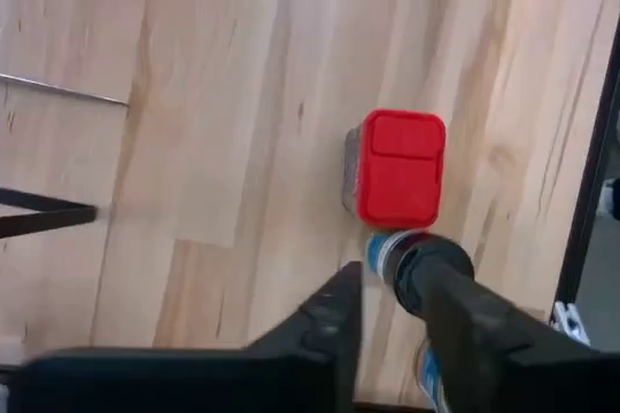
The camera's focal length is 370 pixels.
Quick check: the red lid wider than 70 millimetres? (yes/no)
No
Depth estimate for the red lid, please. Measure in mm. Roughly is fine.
206
